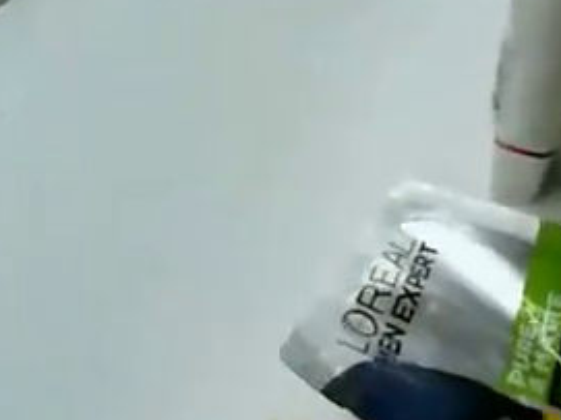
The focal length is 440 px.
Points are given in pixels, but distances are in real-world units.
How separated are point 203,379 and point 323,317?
53 millimetres

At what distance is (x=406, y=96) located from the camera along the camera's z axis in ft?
0.709

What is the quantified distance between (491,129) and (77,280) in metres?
0.217

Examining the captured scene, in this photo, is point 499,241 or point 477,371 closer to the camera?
point 477,371

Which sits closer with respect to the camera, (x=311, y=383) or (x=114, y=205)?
(x=311, y=383)

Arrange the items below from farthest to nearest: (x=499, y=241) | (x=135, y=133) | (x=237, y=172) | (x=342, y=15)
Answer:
1. (x=342, y=15)
2. (x=135, y=133)
3. (x=237, y=172)
4. (x=499, y=241)

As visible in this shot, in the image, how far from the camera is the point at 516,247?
5.78 inches

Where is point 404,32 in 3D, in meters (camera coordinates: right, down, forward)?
(0.071, -0.113, 0.254)

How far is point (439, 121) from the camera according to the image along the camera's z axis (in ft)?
0.656

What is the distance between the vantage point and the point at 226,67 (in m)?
0.272

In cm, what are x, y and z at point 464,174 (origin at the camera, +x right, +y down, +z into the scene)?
(7.9, -1.6, 17.7)

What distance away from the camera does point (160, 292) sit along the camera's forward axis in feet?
0.607

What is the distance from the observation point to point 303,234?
18.1cm

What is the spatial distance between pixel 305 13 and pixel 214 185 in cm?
15.5

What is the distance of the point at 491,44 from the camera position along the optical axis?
23.0 cm

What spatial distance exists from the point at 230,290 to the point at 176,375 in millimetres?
41

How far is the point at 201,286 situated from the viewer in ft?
0.593
